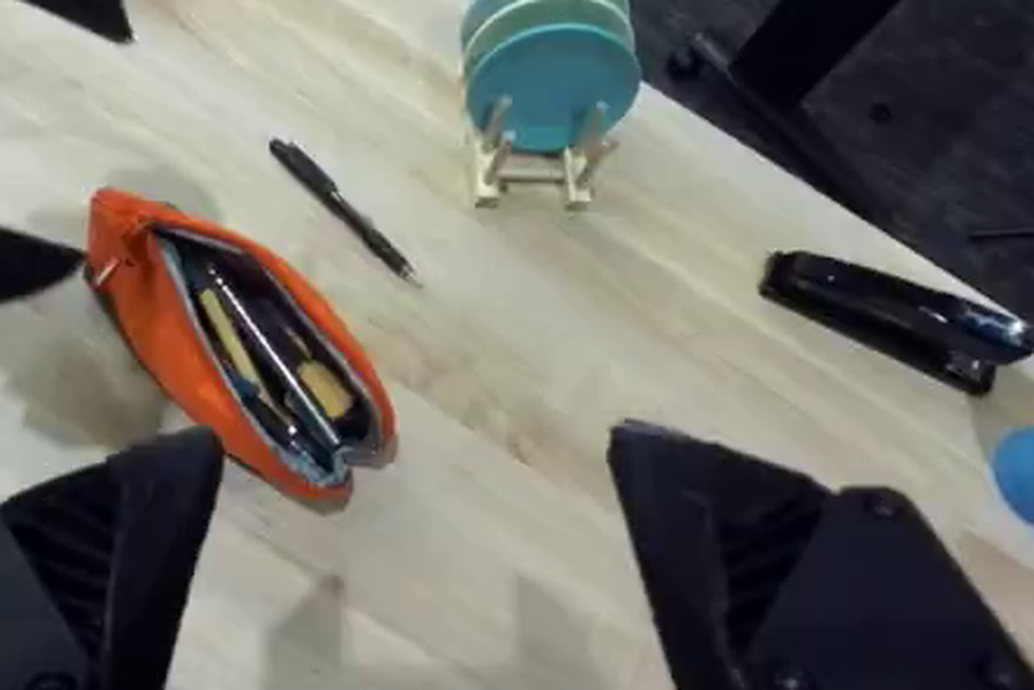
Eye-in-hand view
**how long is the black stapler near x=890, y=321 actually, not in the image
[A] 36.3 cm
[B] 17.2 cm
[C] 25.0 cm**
B

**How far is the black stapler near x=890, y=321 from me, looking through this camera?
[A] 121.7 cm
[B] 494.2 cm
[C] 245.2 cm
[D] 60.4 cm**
D

